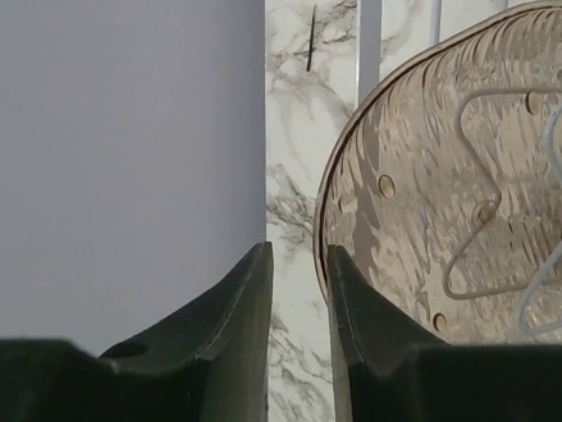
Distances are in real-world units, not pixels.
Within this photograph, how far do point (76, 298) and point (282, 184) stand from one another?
210 millimetres

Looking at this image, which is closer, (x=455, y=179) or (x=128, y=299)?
(x=455, y=179)

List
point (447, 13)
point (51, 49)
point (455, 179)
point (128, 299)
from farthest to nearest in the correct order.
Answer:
1. point (128, 299)
2. point (51, 49)
3. point (447, 13)
4. point (455, 179)

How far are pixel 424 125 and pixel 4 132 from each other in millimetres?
349

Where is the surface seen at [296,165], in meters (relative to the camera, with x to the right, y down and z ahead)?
(0.014, -0.039, 0.433)

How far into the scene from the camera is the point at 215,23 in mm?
456

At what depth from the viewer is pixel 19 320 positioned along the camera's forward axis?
0.445m

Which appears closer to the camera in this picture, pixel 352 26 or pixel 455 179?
pixel 455 179

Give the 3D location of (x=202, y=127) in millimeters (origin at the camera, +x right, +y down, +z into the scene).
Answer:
(-73, -79, 477)

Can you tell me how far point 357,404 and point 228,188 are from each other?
46.5cm

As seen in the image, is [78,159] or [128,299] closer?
[78,159]

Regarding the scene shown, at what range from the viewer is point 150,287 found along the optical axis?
1.633ft

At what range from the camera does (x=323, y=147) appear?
15.57 inches

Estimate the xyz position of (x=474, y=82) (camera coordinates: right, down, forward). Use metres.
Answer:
(0.067, -0.044, 0.166)

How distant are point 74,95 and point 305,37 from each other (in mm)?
192

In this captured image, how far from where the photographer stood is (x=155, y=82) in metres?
0.444

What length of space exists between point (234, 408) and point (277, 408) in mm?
491

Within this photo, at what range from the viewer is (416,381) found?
1.33 inches

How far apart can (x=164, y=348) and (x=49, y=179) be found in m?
0.391

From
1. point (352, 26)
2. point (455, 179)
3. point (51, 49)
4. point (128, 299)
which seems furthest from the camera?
point (128, 299)

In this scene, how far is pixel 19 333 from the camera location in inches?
17.61

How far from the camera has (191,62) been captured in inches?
17.87

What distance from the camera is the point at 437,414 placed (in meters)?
0.031
